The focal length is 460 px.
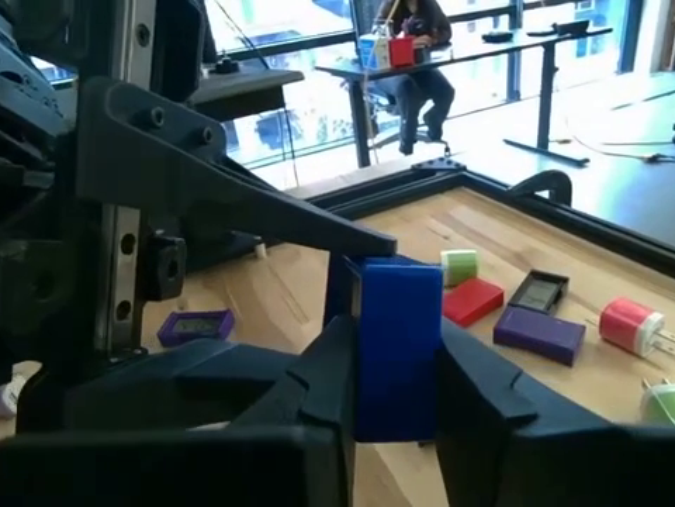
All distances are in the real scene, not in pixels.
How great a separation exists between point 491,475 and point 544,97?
359.0cm

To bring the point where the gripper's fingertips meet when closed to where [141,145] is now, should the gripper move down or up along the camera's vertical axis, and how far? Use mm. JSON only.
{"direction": "up", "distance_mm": 44}

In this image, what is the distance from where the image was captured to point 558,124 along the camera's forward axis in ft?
11.643

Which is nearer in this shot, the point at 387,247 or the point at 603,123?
the point at 387,247

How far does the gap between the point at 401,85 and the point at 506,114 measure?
4.199 feet

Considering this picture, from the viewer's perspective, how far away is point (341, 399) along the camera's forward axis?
66 millimetres

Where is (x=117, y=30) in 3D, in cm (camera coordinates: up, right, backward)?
(6.3, -6.2, -12.8)

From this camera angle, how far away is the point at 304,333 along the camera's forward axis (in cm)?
41.5

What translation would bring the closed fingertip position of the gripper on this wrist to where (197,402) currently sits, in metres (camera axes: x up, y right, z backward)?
(-0.021, -0.051, -0.012)

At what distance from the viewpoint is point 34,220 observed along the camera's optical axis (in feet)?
0.404

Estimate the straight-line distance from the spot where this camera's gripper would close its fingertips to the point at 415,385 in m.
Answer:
0.023

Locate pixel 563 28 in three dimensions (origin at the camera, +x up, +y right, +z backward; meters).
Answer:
(1.383, 1.392, -2.732)

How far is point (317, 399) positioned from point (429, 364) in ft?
0.097

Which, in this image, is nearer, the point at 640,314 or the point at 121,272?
the point at 121,272

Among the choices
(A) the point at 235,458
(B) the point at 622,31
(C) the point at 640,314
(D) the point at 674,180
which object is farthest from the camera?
(B) the point at 622,31

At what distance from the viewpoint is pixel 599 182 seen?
2665 millimetres

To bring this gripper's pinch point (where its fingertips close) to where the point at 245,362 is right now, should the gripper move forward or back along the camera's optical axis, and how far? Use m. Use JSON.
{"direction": "forward", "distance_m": 0.022}

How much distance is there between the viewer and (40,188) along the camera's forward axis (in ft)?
0.412

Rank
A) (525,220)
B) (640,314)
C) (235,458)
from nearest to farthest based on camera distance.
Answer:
(235,458), (640,314), (525,220)

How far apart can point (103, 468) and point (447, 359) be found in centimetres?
5.9

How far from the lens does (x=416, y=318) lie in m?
0.086

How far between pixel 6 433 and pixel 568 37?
3.151m

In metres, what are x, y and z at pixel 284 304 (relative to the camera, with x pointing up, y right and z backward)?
(-0.051, -0.052, -0.459)

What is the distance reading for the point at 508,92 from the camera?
3.950 metres

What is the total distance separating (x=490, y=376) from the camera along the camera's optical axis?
72mm

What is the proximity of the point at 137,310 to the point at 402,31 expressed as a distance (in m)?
2.544

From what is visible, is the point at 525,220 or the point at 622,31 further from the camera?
the point at 622,31
